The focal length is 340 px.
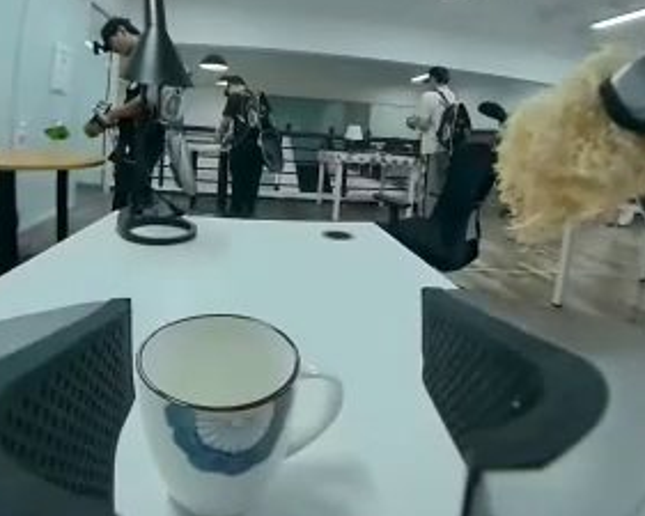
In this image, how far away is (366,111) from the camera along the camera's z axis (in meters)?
5.42

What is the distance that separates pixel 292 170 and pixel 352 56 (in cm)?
202.2

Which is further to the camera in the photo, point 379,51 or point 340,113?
point 340,113

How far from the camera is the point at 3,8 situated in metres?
1.39

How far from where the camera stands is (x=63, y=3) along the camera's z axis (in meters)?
2.07

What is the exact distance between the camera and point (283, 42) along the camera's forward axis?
167.70 inches

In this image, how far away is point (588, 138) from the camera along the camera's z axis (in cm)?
12.0

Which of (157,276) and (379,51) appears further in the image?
(379,51)

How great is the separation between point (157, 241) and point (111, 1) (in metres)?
4.50

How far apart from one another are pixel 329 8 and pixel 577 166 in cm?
531.2

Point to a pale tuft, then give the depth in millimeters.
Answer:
[579, 150], 121 millimeters

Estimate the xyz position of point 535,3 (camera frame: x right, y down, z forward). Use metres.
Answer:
(3.764, -3.819, 4.297)

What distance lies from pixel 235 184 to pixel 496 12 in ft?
16.67

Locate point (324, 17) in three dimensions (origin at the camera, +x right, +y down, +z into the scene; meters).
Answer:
(0.122, -3.414, 4.171)

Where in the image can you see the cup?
[216,413]

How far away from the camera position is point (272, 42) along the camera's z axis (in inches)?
166.53

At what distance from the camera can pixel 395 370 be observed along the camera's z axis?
351mm

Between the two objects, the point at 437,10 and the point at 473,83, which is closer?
the point at 437,10

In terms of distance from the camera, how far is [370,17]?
14.000 ft
